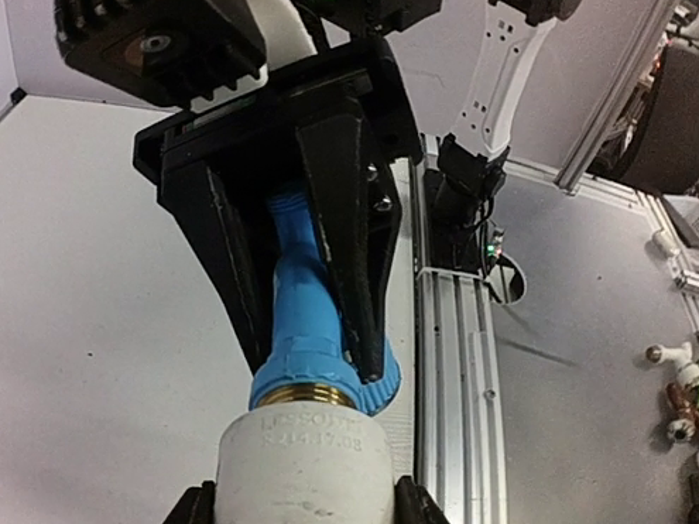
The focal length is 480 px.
what is distance of pixel (160, 171) to the camera
16.5 cm
In this picture, how far from the camera is pixel (165, 96)?
11.5 cm
Distance from pixel (95, 40) to pixel (328, 424)?
8.8 cm
How far does pixel (30, 311) sit from pixel (277, 31)?
48.0 cm
Tell me the distance from the camera to pixel (328, 424).
8.6 cm
For my depth test, please say which of pixel (671, 216) and pixel (277, 31) is the farther object.
pixel (671, 216)
20 cm: is pixel (30, 311) farther than that from the camera? True or false?
true
So is pixel (95, 40) further from the camera than 5 cm, would you say? True or false?
true
